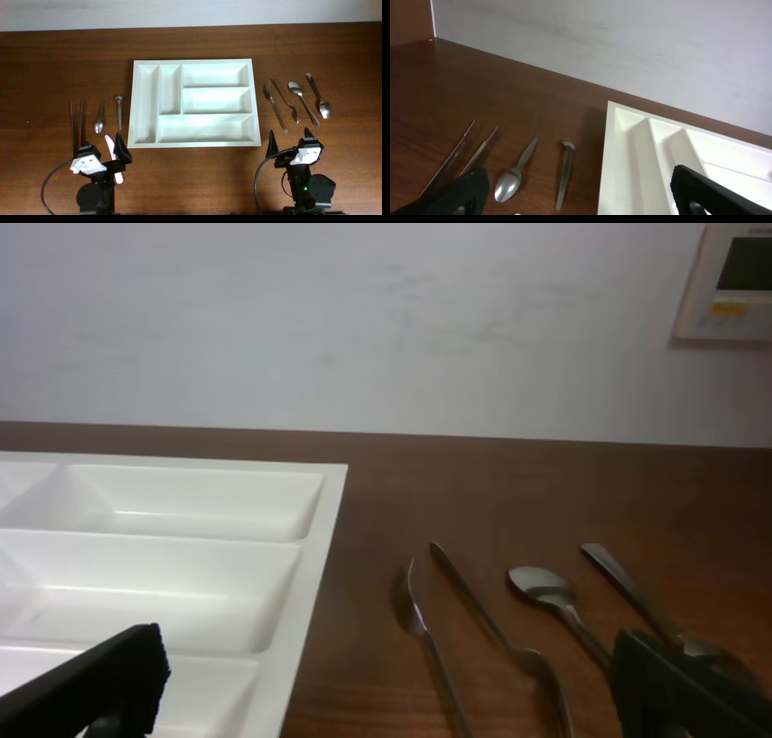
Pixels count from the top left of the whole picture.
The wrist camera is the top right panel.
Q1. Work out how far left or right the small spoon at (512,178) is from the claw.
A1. Close to 3.7 in left.

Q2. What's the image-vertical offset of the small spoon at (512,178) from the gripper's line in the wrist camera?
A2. Nudge it 5.1 in down.

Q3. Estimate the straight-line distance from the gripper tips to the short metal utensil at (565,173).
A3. I estimate 8.7 in.

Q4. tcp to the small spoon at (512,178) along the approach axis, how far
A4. About 4.8 in along the axis.

